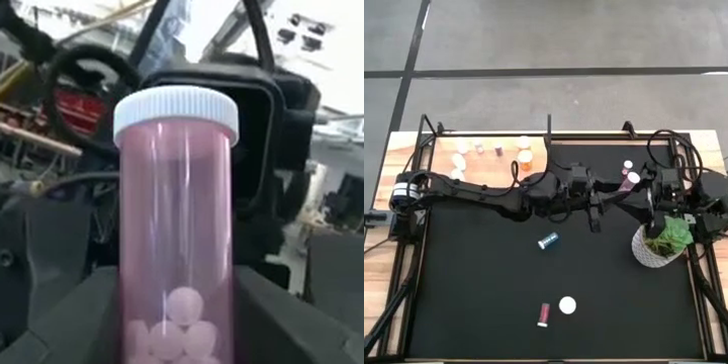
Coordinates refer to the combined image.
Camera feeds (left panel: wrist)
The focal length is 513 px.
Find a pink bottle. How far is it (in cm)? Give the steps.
Pixel: (174, 267)
Endpoints: (120, 254), (230, 254)
Apparent span = 230 - 120 = 110 px
True span ≈ 2.1 cm
Distance = focal length × true span / apparent span = 513 × 2.1 / 110 = 9.8 cm
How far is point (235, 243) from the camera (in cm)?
15.6
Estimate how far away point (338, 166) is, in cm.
467.5
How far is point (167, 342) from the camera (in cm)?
9.0
